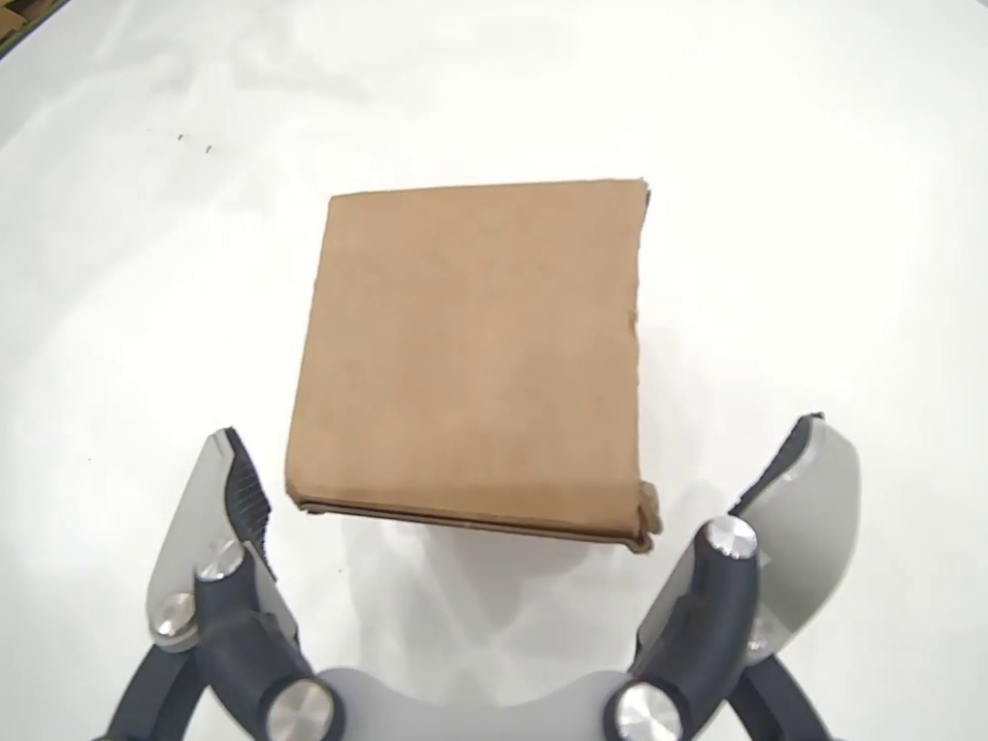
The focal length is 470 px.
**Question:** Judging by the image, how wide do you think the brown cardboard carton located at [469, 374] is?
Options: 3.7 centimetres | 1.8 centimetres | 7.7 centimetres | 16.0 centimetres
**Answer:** 7.7 centimetres

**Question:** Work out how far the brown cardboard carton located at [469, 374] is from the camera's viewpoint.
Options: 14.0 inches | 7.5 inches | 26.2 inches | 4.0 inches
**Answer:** 4.0 inches

